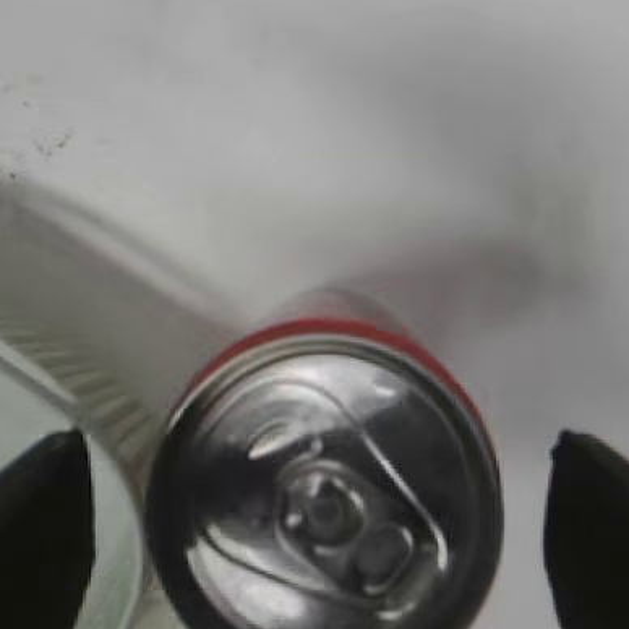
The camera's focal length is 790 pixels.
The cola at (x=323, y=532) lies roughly 1.2 cm from the fingertips.
